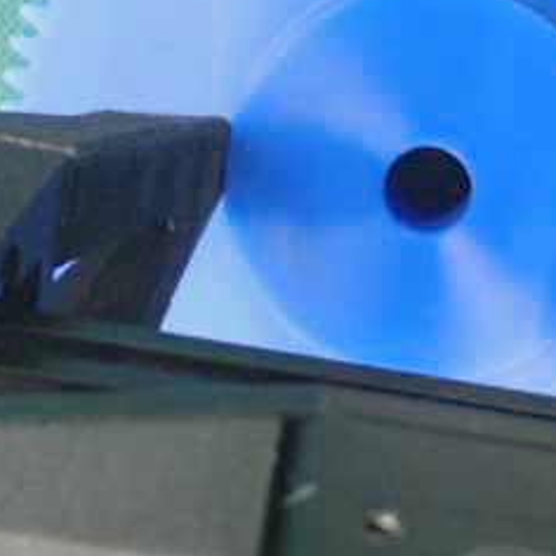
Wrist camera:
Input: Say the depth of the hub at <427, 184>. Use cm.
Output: 19.1cm
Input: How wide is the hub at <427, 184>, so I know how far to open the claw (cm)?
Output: 1.1cm
